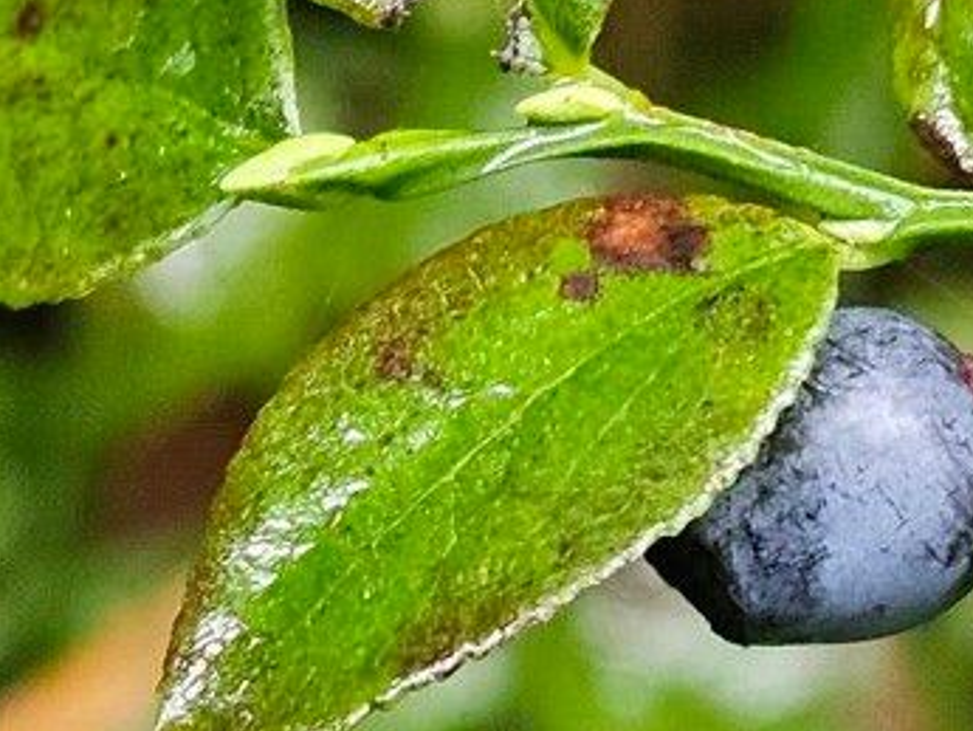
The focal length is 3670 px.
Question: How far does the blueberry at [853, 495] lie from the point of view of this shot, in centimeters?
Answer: 7.0 centimeters, roughly.

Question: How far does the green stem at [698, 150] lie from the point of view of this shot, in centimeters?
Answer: 7.4 centimeters, roughly.

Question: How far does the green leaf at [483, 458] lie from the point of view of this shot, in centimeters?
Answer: 6.9 centimeters, roughly.

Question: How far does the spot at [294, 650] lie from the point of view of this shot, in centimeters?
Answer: 6.8 centimeters, roughly.

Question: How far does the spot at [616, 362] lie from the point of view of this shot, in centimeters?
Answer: 7.0 centimeters, roughly.

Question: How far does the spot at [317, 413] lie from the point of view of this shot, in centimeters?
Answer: 7.0 centimeters, roughly.

